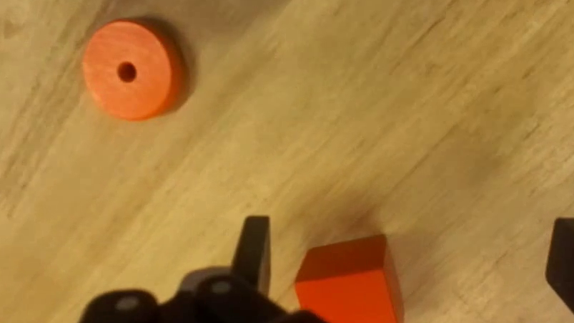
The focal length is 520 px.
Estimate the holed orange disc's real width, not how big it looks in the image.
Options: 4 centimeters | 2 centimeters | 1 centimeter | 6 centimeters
4 centimeters
